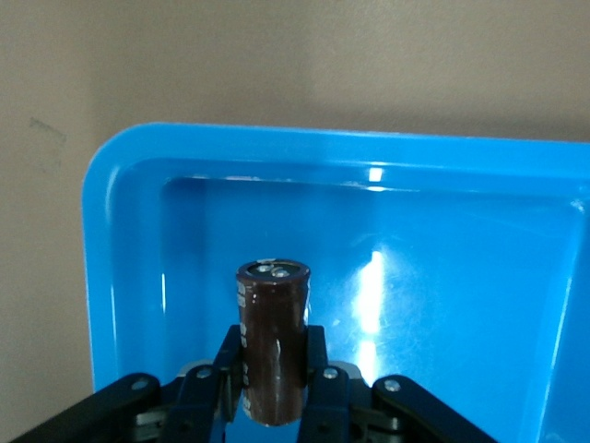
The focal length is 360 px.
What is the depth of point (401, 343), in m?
0.194
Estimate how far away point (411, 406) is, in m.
0.100
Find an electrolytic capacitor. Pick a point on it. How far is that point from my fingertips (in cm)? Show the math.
Where the fingertips would meet: pixel (275, 360), depth ≈ 16.4 cm
Electrolytic capacitor: pixel (273, 341), depth ≈ 13.4 cm
Ahead = object depth - fingertip depth = 13.4 - 16.4 = -3.0 cm
Right of the fingertips ≈ 0.1 cm
Down from the fingertips ≈ -1.9 cm
Total distance = √(ahead² + right² + down²) = √((-3.0)² + 0.1² + (-1.9)²) = 3.6 cm
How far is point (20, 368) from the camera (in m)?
0.206
